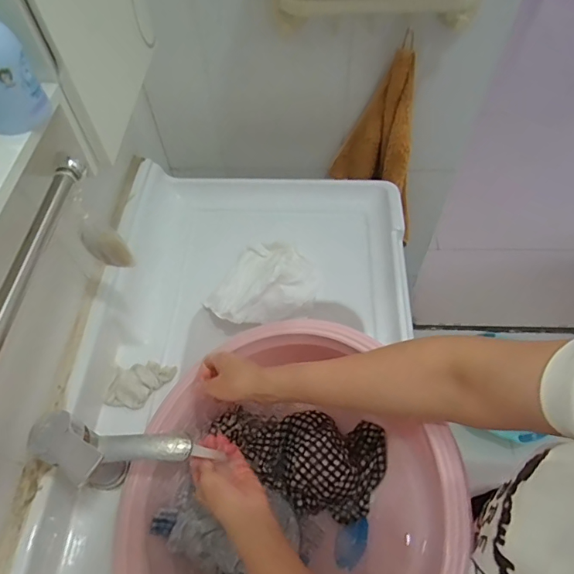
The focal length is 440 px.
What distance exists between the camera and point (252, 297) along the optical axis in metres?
0.71

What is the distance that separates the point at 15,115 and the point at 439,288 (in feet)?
4.46

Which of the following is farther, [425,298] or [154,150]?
[425,298]

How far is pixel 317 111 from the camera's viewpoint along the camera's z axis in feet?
2.72

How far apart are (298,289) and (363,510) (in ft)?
1.08

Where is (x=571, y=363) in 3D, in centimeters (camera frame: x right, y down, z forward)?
(18.3, 5.0, 28.4)

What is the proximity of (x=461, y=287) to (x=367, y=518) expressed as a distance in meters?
1.11

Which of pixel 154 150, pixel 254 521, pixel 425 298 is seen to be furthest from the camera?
pixel 425 298

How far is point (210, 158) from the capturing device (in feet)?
3.13

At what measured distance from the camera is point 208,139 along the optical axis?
3.013 feet

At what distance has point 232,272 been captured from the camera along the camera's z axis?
0.72 meters

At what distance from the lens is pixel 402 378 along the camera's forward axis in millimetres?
393

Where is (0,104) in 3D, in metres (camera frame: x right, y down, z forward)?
(-0.207, -0.132, 0.320)

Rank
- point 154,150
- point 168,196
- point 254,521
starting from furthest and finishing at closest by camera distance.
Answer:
1. point 154,150
2. point 168,196
3. point 254,521

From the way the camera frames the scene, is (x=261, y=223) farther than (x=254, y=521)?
Yes

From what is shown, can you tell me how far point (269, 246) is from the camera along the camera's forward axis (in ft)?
2.52

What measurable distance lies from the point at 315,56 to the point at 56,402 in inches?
25.70

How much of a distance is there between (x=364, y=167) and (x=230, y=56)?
1.086ft

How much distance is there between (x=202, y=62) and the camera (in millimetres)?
785

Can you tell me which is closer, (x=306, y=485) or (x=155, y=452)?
(x=155, y=452)

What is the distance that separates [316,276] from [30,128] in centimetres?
47.1

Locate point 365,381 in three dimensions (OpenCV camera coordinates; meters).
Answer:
(0.073, 0.089, 0.413)

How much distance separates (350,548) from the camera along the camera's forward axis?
0.52m
